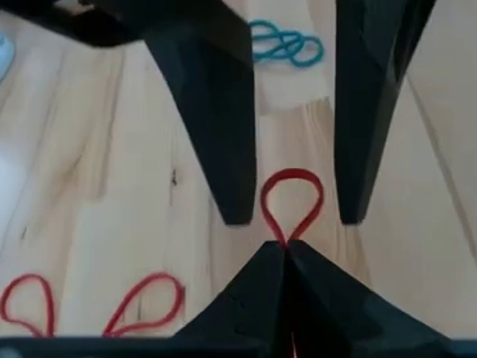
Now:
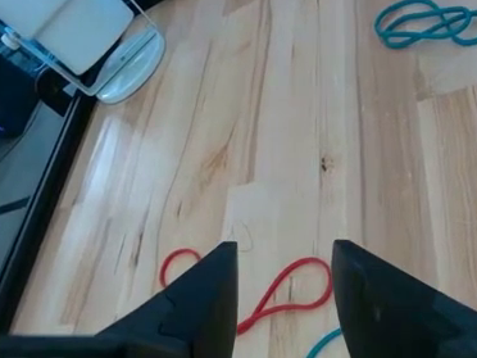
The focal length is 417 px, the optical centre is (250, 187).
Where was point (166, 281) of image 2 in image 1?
[7, 313]
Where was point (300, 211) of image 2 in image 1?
[151, 226]
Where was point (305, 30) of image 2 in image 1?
hidden
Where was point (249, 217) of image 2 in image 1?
[99, 235]
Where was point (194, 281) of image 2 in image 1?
on the gripper
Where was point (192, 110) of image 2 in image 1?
[43, 123]
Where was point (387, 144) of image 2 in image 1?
hidden
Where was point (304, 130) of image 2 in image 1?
[157, 144]
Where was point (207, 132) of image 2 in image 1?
[57, 147]
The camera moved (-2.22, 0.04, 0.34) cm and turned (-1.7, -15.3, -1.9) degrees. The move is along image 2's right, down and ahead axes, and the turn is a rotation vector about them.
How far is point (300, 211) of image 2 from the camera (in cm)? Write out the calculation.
Same point in image 1: (151, 226)
Lens distortion: small
With the camera's turn undone = (151, 226) rotated by (1.7, 15.3, 1.9) degrees = (263, 211)
Disparity in x = 263 - 300 = -37 px
Pixels from centre = 263 - 250 = 13 px
Depth = (focal length * move right - pixels from centre * move ahead) / disparity = (417 * (-2.22) - 13 * 0.34) / (-37) = (-925.74 - 4.42) / (-37) = -930.16 / (-37) = 25.1 cm
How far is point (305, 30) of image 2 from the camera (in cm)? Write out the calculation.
Same point in image 1: hidden, so can't triangulate
Depth ~ 33.6 cm
